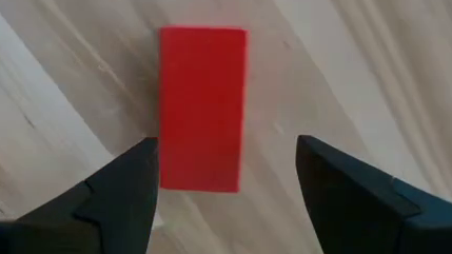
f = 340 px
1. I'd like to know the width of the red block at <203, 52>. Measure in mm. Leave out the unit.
30
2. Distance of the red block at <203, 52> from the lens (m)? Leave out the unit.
0.119
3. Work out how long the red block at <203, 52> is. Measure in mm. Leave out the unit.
60
